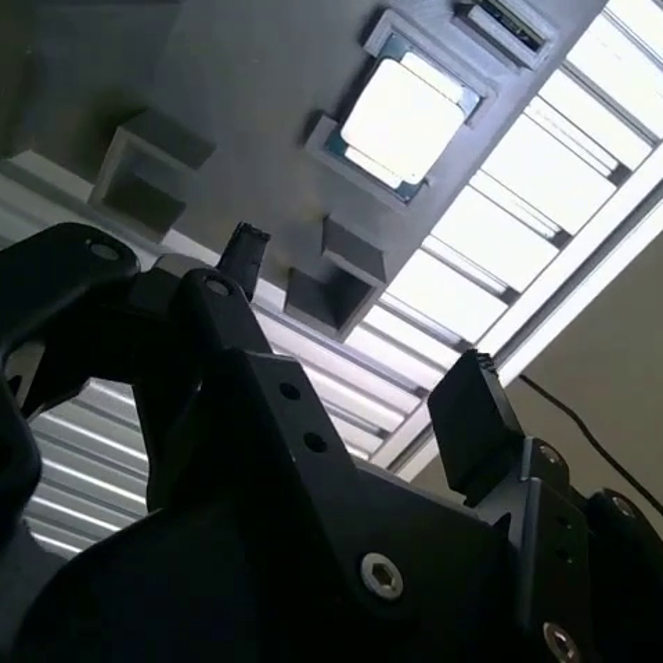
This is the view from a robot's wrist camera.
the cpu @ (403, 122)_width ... 4.2 centimetres
